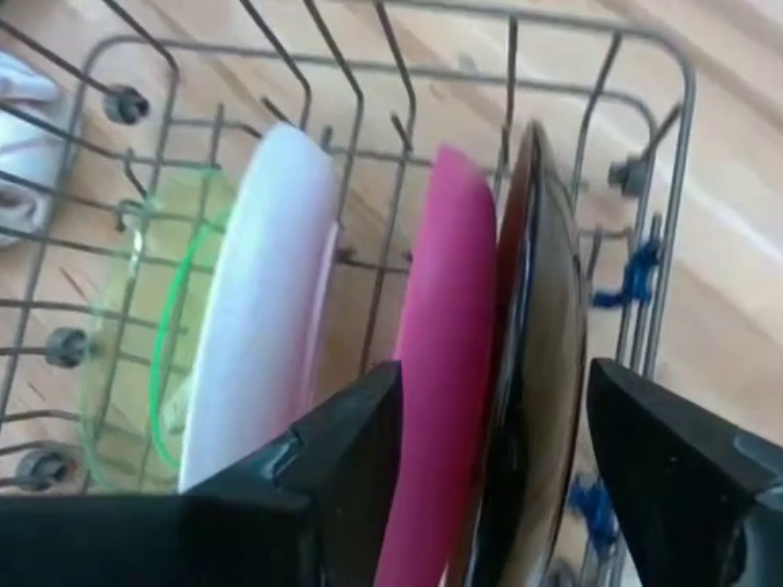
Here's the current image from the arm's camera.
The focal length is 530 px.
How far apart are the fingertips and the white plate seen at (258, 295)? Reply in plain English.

Roughly 8.9cm.

